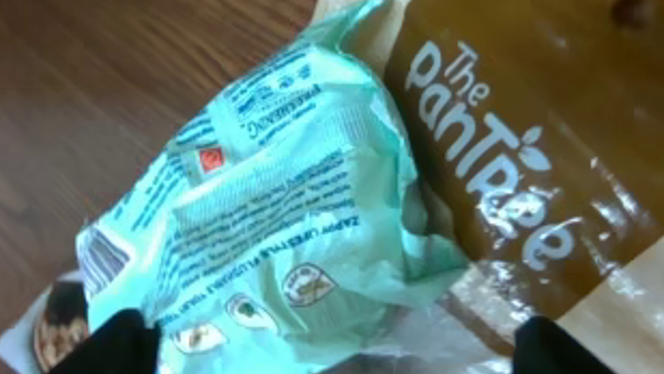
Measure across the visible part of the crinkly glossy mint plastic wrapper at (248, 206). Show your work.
Physical size ≈ 6.2 cm
Opposite edges: (191, 122), (349, 355)
Size in the image = √((349 - 191)² + (355 - 122)²) = 282 px
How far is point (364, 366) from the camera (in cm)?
16.3
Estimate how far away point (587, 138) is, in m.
0.133
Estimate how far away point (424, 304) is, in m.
0.138
